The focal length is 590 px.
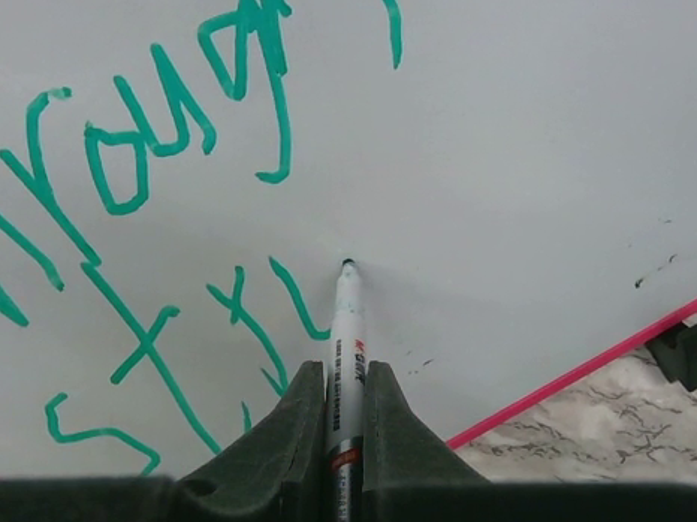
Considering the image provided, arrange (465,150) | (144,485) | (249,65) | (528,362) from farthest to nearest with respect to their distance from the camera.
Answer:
(528,362)
(465,150)
(249,65)
(144,485)

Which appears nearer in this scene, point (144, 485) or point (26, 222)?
point (144, 485)

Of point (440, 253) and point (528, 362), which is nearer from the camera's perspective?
point (440, 253)

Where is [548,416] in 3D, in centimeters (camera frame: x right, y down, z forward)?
(8.9, 6.9, 25.3)

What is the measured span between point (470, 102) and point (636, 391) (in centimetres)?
15.6

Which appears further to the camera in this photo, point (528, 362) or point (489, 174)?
point (528, 362)

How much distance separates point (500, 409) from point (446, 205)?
3.75 inches

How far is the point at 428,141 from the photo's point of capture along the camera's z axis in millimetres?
180

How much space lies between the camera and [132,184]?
0.168 meters

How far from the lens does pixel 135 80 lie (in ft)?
0.516

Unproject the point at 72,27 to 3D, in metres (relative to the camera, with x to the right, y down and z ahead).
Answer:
(-0.068, -0.057, 0.150)

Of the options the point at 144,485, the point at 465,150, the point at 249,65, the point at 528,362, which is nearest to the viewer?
the point at 144,485

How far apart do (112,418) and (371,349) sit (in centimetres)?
9.2

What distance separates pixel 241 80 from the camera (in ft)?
0.532

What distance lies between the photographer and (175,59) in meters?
0.157

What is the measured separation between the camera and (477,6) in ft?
0.544

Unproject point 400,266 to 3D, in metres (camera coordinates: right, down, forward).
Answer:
(0.017, 0.002, 0.196)

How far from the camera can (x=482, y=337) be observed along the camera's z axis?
21.6cm

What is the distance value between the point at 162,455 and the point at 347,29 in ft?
0.513

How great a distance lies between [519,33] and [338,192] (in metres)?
0.070

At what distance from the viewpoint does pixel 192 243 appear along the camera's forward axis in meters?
0.179

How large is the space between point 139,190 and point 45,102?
3.1cm

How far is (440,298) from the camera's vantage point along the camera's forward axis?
0.672 ft
